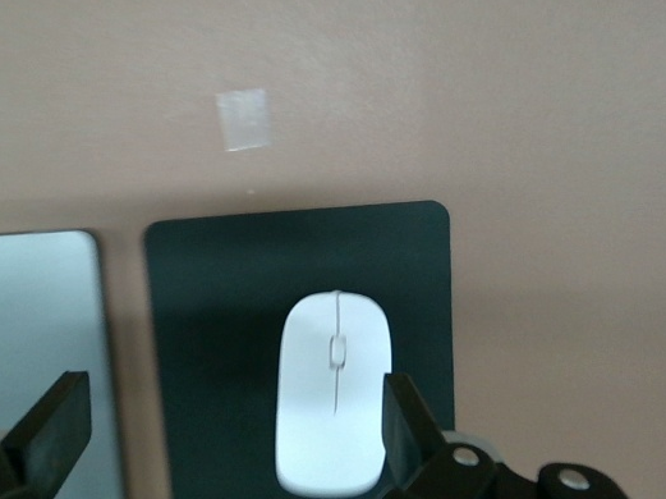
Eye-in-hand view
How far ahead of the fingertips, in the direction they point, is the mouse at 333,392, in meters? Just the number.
0.094
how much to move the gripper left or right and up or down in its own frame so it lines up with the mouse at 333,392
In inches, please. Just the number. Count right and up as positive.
1.7, -1.9
